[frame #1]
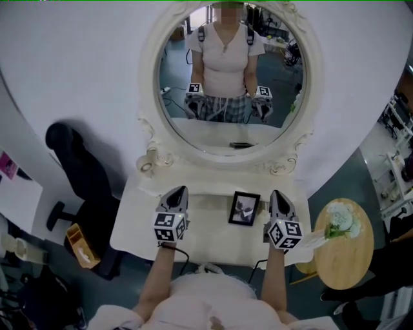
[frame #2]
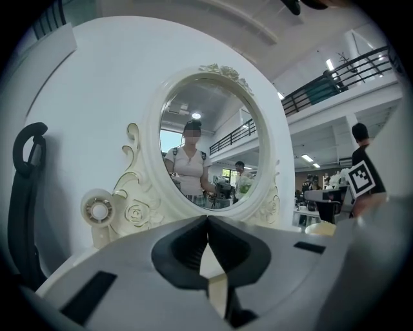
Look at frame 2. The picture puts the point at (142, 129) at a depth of 206 millimetres.
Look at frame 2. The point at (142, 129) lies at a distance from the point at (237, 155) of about 322 millimetres.
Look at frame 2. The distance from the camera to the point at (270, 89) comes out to 588 millimetres.
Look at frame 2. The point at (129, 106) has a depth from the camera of 207 millimetres.
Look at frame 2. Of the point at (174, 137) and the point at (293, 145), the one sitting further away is the point at (293, 145).
